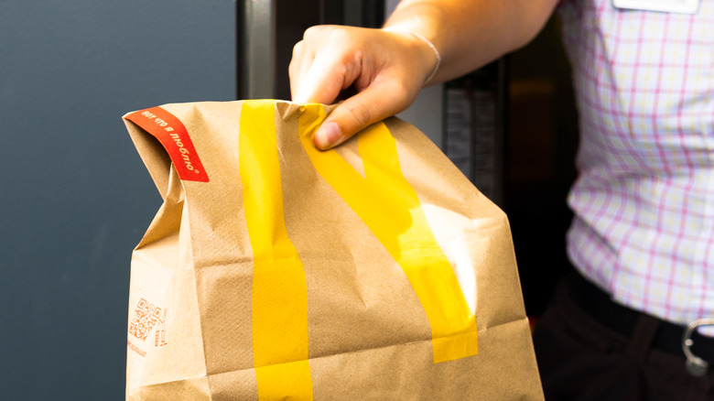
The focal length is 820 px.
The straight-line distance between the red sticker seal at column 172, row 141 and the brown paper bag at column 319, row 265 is twelve centimetres.
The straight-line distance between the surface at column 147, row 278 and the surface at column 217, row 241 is seven centimetres.
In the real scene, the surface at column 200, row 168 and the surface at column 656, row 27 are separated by forty-eight centimetres, point to point.
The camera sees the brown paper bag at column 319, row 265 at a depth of fifty-one centimetres.
